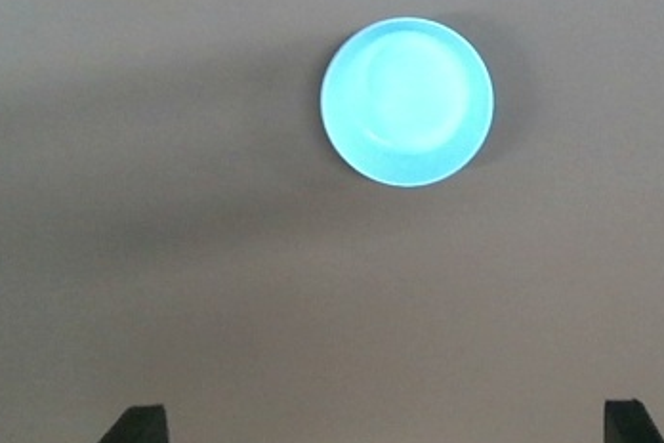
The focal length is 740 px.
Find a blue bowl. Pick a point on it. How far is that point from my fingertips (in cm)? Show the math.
Where the fingertips would meet: at (387, 415), depth ~ 16.4 cm
Blue bowl: at (407, 96), depth ~ 55.5 cm
Ahead = object depth - fingertip depth = 55.5 - 16.4 = 39.1 cm
Right of the fingertips ~ -1.1 cm
Down from the fingertips ~ -9.7 cm
Straight-line distance = sqrt(ahead**2 + right**2 + down**2) = sqrt(39.1**2 + (-1.1)**2 + (-9.7)**2) = 40.3 cm
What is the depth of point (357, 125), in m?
0.552
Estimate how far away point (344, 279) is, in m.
0.599
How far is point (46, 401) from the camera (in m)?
0.619
